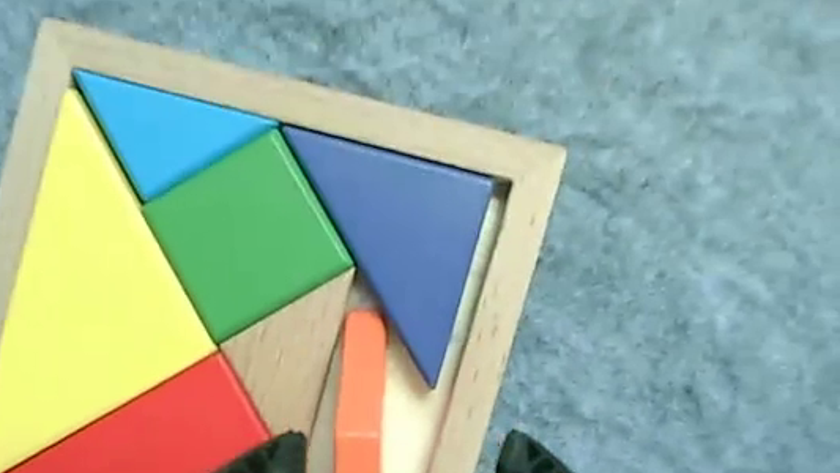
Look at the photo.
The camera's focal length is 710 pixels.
Leave the rightmost of the two items and take the other. Which one gets taken, the yellow triangle @ column 84, row 306 or the green square? -> the yellow triangle
Which is horizontally closer to the right edge of the image, the green square or the yellow triangle @ column 84, row 306? -> the green square
Of the two upright gridlines in a rule-of-thirds overlay, which one, right or left, is more distant from the red triangle @ column 133, row 456? -> right
